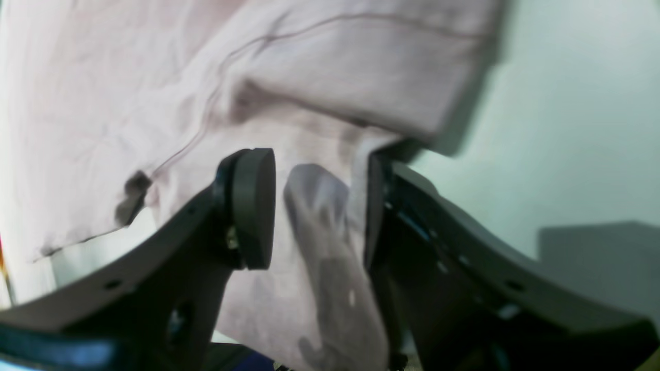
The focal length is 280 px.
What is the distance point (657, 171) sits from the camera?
81mm

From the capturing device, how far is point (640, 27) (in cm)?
7.9
